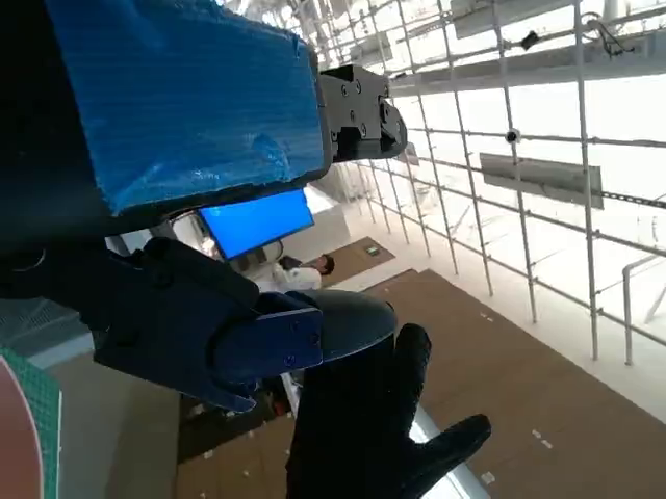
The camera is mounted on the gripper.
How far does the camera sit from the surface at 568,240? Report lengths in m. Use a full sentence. The z-distance from the camera to the surface at 568,240 is 2.87 m.
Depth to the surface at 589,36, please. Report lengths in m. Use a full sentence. The surface at 589,36 lies at roughly 2.09 m from the camera.
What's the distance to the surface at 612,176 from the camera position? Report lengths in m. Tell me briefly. The surface at 612,176 is at a depth of 2.37 m.
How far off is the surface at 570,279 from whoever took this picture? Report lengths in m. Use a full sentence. Relative to the camera, the surface at 570,279 sits at a depth of 2.98 m.
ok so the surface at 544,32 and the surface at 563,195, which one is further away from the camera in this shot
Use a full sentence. As for the surface at 544,32 and the surface at 563,195, the farther away is the surface at 563,195.
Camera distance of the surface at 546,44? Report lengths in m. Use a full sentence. In camera coordinates, the surface at 546,44 has a depth of 2.33 m.
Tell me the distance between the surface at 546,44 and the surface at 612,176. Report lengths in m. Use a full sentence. The straight-line distance between the surface at 546,44 and the surface at 612,176 is 0.86 m.
